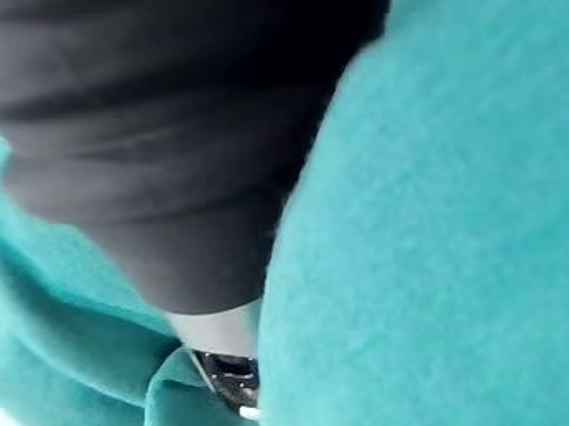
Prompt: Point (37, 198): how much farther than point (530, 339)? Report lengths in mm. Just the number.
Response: 26

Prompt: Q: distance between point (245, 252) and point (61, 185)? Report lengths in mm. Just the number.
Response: 26

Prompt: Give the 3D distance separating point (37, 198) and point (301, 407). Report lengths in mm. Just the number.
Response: 46

